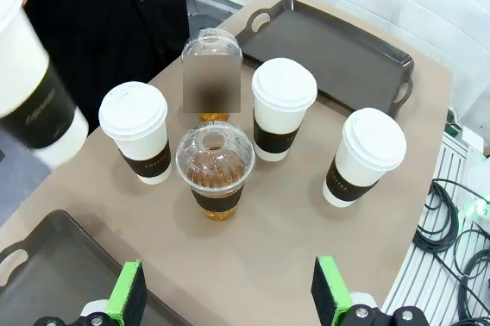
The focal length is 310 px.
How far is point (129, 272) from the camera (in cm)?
12.5
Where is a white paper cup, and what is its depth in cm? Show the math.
Location: (284, 86)
Opposite edges: (254, 110), (307, 108)
Size in the image = √((307 - 254)² + (110 - 108)²) = 53 px
Physical size ≈ 7.3 cm
Distance = focal length · physical size / size in the image = 310 · 7.3 / 53 = 42.7 cm
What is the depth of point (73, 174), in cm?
53.0
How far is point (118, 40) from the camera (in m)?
0.560
